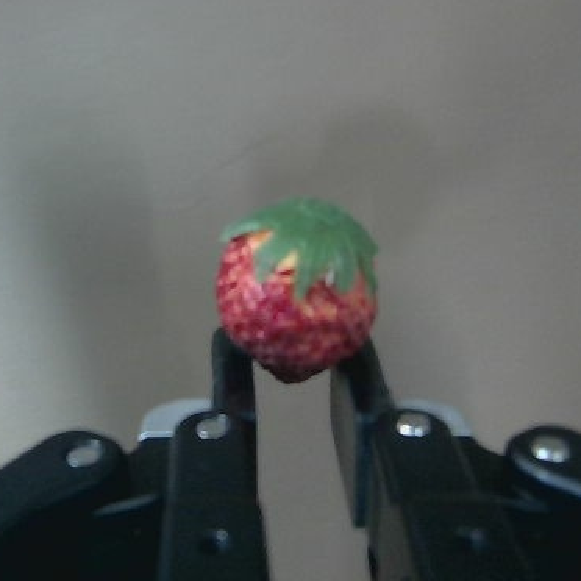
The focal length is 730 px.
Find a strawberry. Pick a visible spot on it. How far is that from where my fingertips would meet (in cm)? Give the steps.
Where the fingertips would meet: at (293, 380), depth ≈ 15.9 cm
Strawberry: at (295, 291), depth ≈ 13.2 cm
Ahead = object depth - fingertip depth = 13.2 - 15.9 = -2.7 cm
Right of the fingertips ≈ -0.1 cm
Down from the fingertips ≈ -2.3 cm
Total distance = √(ahead² + right² + down²) = √((-2.7)² + (-0.1)² + (-2.3)²) = 3.5 cm
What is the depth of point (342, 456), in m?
0.139
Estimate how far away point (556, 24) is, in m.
0.173
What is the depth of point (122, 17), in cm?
18.1
